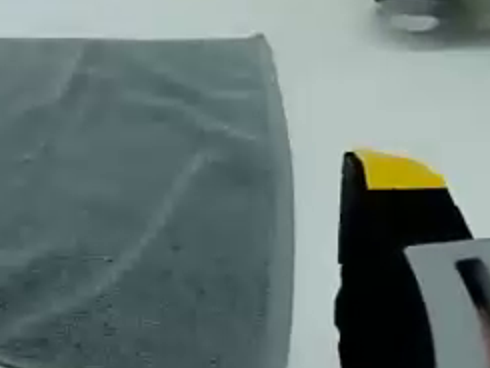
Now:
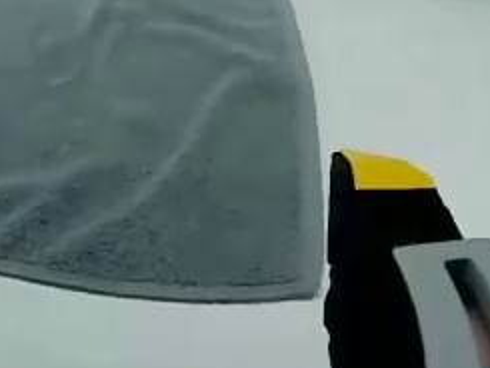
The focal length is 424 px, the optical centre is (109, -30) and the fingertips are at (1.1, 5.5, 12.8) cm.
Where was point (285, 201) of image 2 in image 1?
[251, 295]
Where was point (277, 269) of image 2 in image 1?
[236, 366]
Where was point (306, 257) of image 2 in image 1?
[269, 352]
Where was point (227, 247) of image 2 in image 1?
[187, 341]
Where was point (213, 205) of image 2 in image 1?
[176, 297]
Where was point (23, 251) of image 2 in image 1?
out of view
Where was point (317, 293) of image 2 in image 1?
out of view
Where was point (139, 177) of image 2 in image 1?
[101, 264]
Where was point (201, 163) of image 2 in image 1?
[167, 251]
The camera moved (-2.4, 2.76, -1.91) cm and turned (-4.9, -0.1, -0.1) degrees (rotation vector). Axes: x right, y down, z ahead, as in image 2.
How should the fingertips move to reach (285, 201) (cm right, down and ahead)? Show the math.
Match in image 1: (251, 295)
Lens distortion: too large to triangulate
Estimated depth ≈ 20.8 cm
Right of the camera ≈ 10.4 cm
Down from the camera ≈ 13.6 cm
Offset = (right, down, depth) - fingertips = (10.4, 13.6, 20.8) - (1.1, 5.5, 12.8) = (9.3, 8.1, 8.0) cm
Is that point where the fingertips would close? no
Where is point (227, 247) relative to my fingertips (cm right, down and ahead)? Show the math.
Match in image 1: (187, 341)
Lens distortion: large, but it mostly cancels out here
Without the rotation = (187, 341) rotated by (4.9, 0.1, 0.1) degrees = (182, 282)
Parallax in x = 182 - 227 = -45 px
Pixels from centre = 182 - 109 = 73 px
Depth = (focal length × move right - pixels from centre × move ahead) / parallax = (424 × (-2.4) - 73 × (-1.91)) / (-45) = (-1017.6 - (-139.43)) / (-45) = -878.17 / (-45) = 19.5 cm
Right of the camera ≈ 6.6 cm
Down from the camera ≈ 15.6 cm
Offset = (right, down, depth) - fingertips = (6.6, 15.6, 19.5) - (1.1, 5.5, 12.8) = (5.5, 10.1, 6.7) cm
Is that point where the fingertips would close? no
